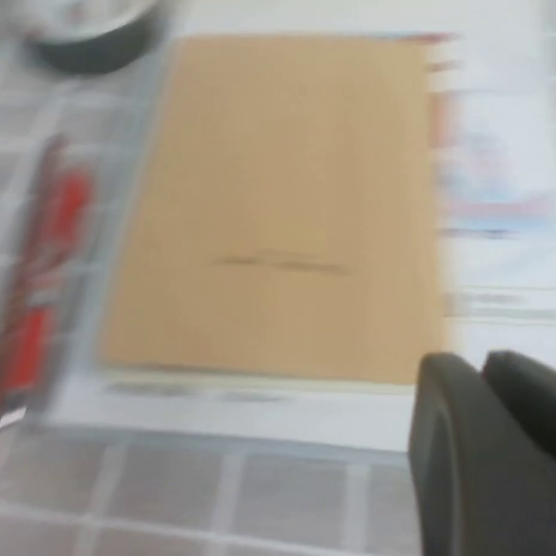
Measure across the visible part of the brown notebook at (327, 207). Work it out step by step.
Real span ≈ 13.7 cm
Endpoints: (138, 196), (435, 214)
Span in the image = √((435 - 138)² + (214 - 196)²) = 298 px
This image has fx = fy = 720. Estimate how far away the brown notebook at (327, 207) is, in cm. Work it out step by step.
Distance = focal length · real span / span in the image = 720 · 13.7 / 298 = 33.1 cm
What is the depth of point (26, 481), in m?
0.290
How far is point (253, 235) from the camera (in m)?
0.323
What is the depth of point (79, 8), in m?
0.416
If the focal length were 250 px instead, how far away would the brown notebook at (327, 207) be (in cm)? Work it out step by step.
Distance = focal length · real span / span in the image = 250 · 13.7 / 298 = 11.5 cm
